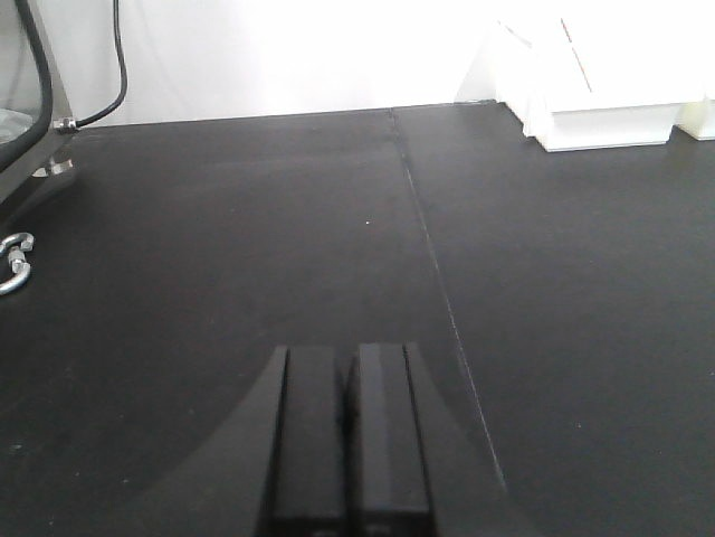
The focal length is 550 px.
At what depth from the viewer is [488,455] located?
283mm

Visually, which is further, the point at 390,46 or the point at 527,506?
the point at 390,46

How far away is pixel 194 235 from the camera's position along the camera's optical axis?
49.9 centimetres

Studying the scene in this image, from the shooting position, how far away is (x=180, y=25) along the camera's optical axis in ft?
2.380

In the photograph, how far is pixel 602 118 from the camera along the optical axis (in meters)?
0.574

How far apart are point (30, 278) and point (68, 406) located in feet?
0.562

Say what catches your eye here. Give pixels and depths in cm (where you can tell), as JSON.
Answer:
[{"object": "cable", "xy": [123, 73]}, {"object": "bare black table", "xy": [225, 247], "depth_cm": 47.8}]

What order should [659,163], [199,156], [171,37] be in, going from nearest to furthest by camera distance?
[659,163], [199,156], [171,37]

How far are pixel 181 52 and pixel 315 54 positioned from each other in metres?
0.180

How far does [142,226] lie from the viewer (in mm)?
521

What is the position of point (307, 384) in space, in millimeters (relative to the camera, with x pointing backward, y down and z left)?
(-98, 25, 7)

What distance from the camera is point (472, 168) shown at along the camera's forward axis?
1.910 feet

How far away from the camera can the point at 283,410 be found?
0.301ft

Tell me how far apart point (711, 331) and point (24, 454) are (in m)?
0.411

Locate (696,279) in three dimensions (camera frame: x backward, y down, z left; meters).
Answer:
(-0.395, 0.026, -0.251)

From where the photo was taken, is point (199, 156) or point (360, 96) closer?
point (199, 156)

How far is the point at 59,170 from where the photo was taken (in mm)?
646

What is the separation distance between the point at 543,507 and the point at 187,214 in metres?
0.402
